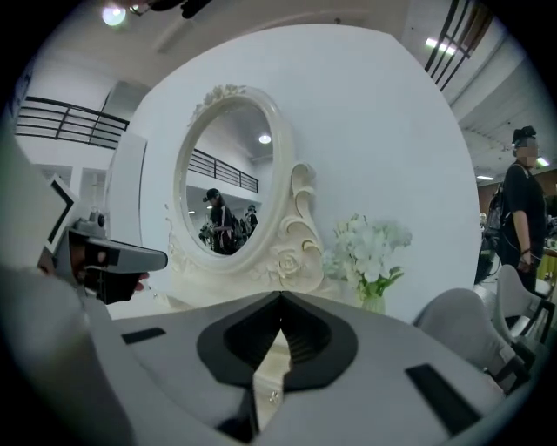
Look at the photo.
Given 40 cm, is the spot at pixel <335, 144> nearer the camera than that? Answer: Yes
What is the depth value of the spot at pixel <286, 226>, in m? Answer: ~0.297 m
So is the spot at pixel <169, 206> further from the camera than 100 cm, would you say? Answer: No
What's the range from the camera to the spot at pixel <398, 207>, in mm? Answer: ~256 mm
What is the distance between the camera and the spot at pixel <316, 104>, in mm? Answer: ~300 mm
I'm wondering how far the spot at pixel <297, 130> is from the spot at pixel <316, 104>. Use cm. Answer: ~10.7 cm
